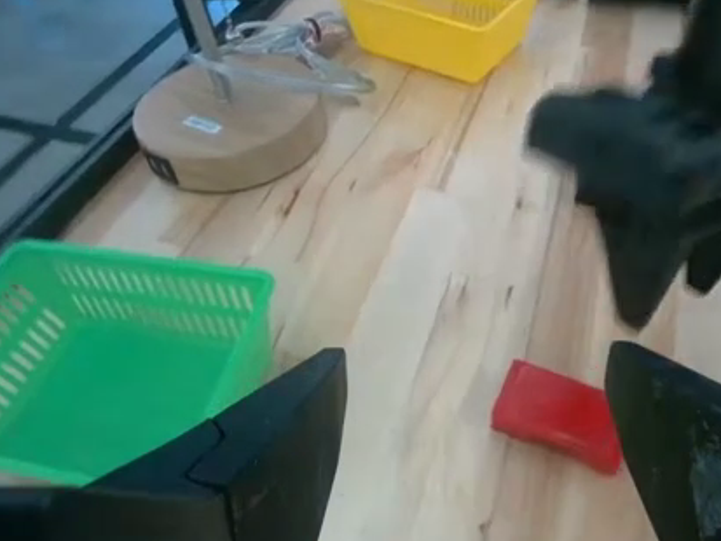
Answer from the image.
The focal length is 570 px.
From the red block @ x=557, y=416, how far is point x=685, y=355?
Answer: About 87 mm.
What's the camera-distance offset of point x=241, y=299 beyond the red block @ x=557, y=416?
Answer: About 42 mm.
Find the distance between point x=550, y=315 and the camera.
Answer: About 313 mm.
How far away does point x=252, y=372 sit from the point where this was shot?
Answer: About 287 mm.
